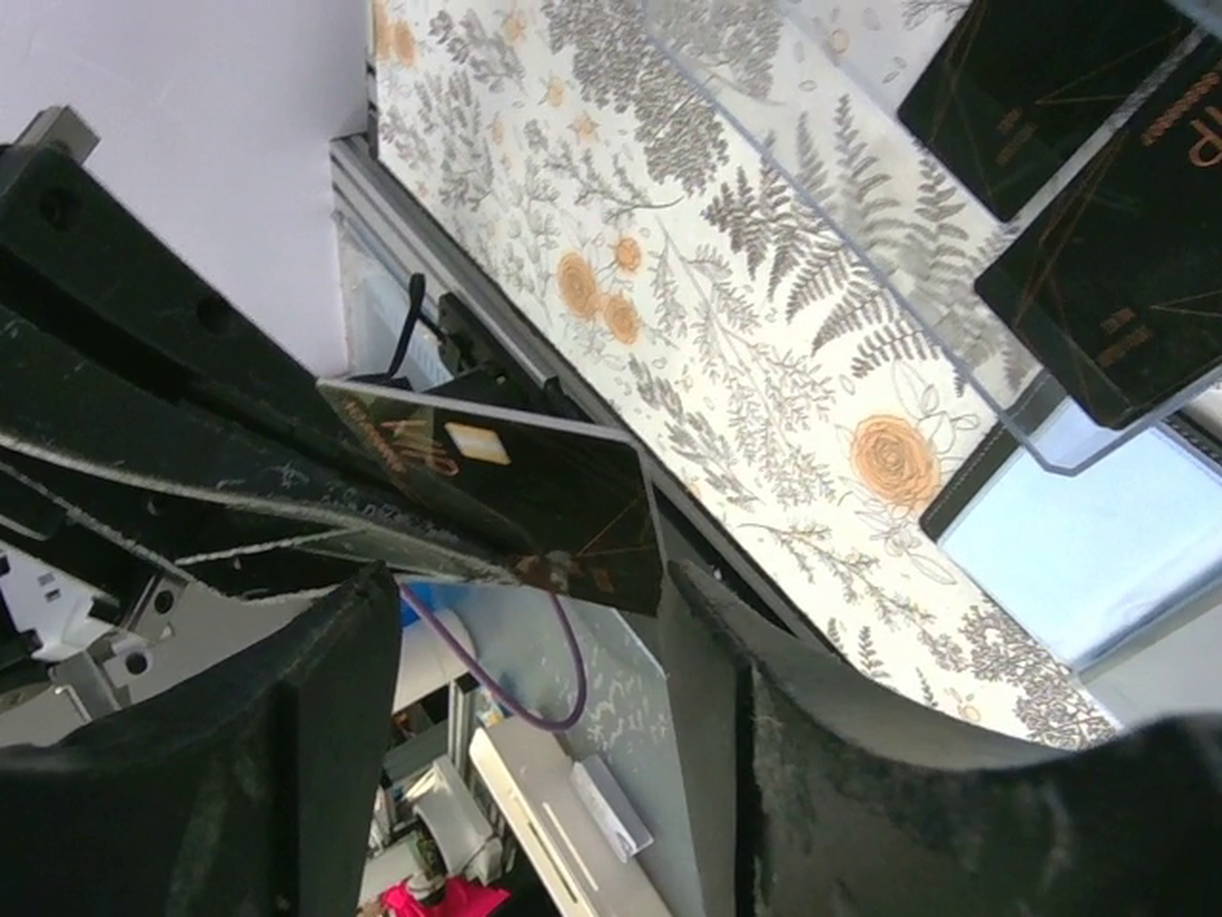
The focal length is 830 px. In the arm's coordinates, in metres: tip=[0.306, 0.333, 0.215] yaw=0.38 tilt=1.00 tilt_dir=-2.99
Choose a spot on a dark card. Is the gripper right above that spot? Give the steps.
Dark card: at (1041, 62)
Where the gripper would land: (587, 542)
Offset right in the picture ≈ -0.044 m (as if seen from straight overhead; perspective puts the point's pixel right of the landing spot)
Offset up in the picture ≈ 0.050 m
Picture right, in the arm's axes = (cos(yaw), sin(yaw)) = (cos(0.38), sin(0.38)) = (0.929, 0.371)
Picture up, in the arm's axes = (-sin(yaw), cos(yaw)) = (-0.371, 0.929)
Move = offset right × picture right + offset up × picture up = -0.044 × (0.929, 0.371) + 0.050 × (-0.371, 0.929) = (-0.059, 0.030) m
New position = tip + move = (0.306, 0.333) + (-0.059, 0.030) = (0.247, 0.363) m
Length of the move = √((-0.059)² + 0.030²) = 0.066 m
Lined up (within 0.02 m)? 0.066 ≥ 0.02, so no
